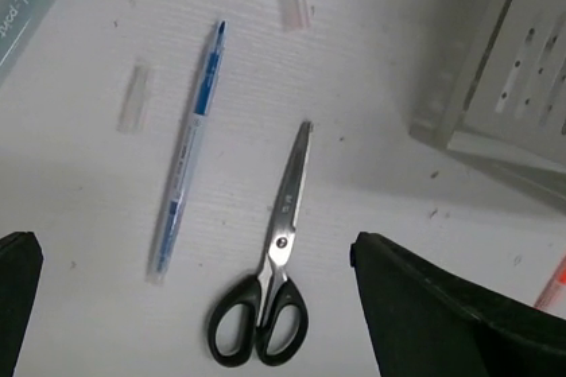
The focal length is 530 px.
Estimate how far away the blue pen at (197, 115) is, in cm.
28.9
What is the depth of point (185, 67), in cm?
26.0
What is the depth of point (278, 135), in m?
0.287
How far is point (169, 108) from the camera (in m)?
0.266
